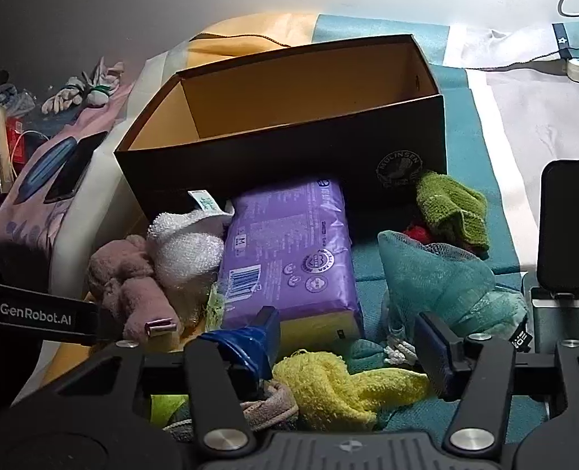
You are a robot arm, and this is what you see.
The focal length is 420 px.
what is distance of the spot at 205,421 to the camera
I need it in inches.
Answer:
That's 2.6 in.
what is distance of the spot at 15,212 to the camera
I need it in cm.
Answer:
About 64.8 cm from the camera.
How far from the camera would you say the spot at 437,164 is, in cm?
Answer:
Its depth is about 36.8 cm.
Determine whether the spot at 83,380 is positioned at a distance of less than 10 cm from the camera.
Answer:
yep
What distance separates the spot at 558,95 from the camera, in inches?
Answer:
Roughly 18.9 in from the viewpoint.
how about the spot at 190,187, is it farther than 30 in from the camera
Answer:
nope
